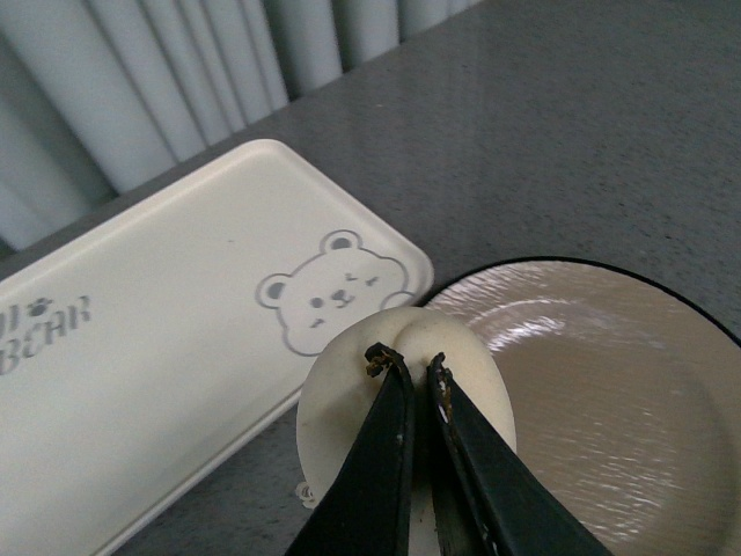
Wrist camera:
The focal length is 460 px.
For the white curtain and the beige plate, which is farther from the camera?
the white curtain

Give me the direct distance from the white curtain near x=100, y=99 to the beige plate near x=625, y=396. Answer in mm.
approximately 474 millimeters

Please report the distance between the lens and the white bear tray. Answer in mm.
approximately 363 millimeters

